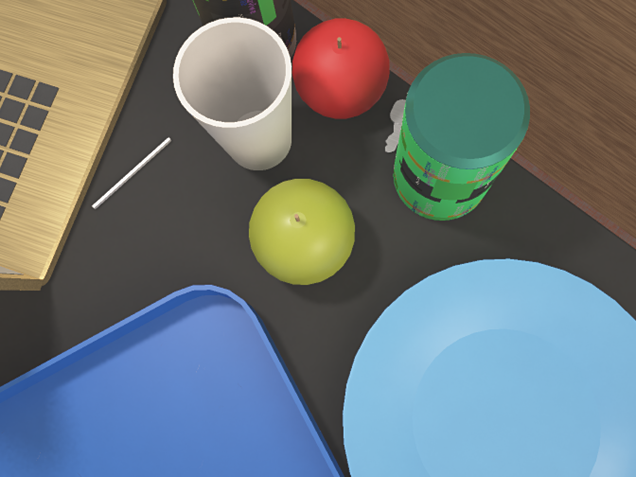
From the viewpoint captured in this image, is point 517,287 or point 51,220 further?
point 51,220

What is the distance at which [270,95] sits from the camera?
45.2 cm

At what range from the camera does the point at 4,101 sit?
48.3cm

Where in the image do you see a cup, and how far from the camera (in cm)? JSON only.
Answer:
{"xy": [238, 89], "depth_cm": 44.8}

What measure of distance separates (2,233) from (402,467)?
31.6 centimetres

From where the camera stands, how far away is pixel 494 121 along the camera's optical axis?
13.54 inches

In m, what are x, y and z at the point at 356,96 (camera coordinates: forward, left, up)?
(0.432, -0.025, 0.093)

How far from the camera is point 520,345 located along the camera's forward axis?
43.4 centimetres

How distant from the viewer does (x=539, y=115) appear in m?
1.10

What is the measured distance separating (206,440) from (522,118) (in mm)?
281

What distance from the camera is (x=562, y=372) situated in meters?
0.43

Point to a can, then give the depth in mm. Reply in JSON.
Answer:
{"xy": [458, 133], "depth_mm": 344}

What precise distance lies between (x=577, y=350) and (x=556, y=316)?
26 mm

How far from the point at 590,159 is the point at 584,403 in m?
0.77

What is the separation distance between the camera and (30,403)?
445 mm

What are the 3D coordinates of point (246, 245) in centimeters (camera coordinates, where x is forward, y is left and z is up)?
(46.3, 5.0, -0.5)

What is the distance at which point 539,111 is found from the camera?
108.7 cm
